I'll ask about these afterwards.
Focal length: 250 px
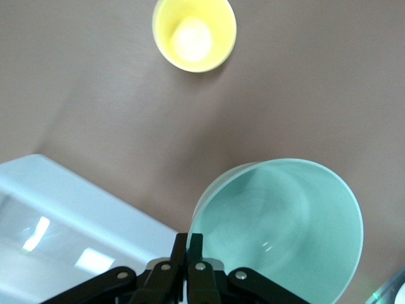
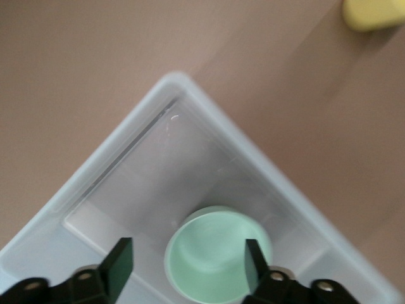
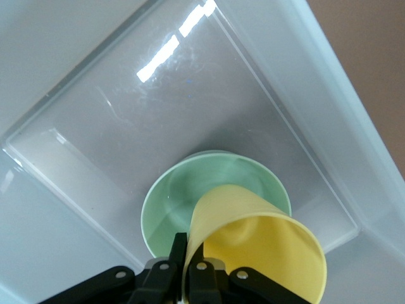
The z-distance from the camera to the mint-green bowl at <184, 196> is 0.222 meters.
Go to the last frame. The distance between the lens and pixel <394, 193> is 0.236 meters.
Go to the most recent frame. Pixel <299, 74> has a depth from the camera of 0.204 meters.
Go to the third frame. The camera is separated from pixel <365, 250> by 0.247 meters.
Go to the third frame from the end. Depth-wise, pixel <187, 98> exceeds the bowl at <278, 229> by 0.107 meters.
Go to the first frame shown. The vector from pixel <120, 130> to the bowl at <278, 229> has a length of 0.226 meters.
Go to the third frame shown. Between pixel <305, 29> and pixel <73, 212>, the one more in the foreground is pixel <305, 29>.
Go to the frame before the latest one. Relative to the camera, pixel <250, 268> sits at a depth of 0.131 meters.
